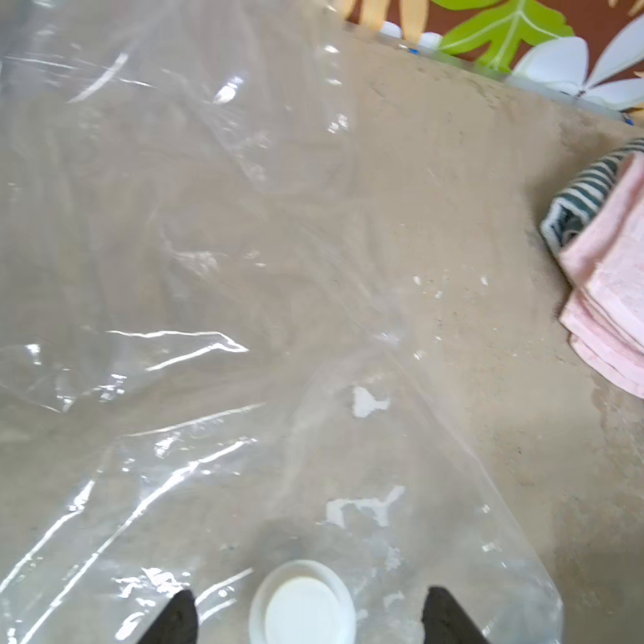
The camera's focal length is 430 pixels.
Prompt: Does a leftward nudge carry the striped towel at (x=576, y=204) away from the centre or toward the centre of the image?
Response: Toward the centre.

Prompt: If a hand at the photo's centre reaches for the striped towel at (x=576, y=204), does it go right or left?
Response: Right.

